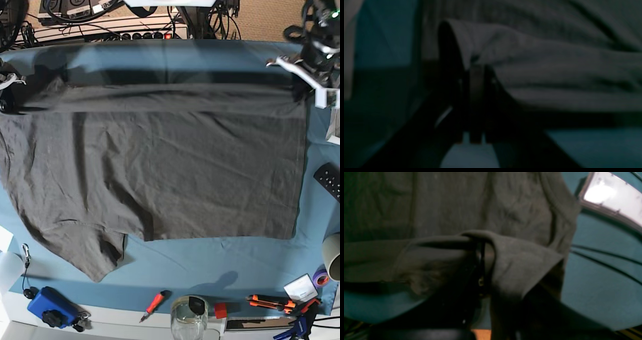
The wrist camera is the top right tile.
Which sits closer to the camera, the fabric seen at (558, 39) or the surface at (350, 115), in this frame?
surface at (350, 115)
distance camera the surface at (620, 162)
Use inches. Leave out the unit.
7.4
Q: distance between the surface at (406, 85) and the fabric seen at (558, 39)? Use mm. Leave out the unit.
160
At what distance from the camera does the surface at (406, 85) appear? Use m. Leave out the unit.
0.161
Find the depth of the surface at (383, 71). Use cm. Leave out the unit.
15.8
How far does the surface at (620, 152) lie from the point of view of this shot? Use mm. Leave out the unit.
190
